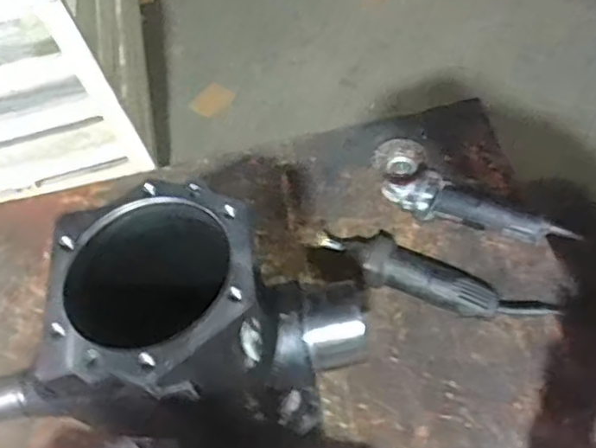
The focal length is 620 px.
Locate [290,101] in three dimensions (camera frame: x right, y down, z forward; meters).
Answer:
(-0.016, -0.394, 1.995)

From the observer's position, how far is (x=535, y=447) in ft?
2.606

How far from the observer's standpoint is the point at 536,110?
1.656 m

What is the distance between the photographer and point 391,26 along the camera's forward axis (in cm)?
199.1

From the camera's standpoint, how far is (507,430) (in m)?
0.820

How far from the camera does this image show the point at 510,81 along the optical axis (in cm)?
171.9

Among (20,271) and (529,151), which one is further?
(529,151)

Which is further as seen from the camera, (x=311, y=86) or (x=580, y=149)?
(x=311, y=86)

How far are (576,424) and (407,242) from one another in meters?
0.367

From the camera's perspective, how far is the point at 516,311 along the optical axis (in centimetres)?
87.6

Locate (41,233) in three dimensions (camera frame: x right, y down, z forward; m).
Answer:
(-0.426, 0.012, 1.124)

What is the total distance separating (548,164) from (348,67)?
28.05 inches

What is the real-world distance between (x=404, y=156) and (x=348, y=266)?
0.194 m

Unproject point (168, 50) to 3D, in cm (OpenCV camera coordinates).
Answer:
(-45.4, -62.4, 227.8)

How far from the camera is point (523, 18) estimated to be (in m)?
1.873

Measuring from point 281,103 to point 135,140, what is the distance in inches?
22.10

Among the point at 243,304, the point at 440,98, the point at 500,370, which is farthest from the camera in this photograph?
the point at 440,98

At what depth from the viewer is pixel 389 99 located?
1786 mm

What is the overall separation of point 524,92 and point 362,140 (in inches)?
31.51

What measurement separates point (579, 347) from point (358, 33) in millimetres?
1403

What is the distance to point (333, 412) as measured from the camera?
2.872ft

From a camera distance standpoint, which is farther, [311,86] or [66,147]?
[311,86]

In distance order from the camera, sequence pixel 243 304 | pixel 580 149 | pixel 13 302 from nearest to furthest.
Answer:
pixel 243 304
pixel 13 302
pixel 580 149
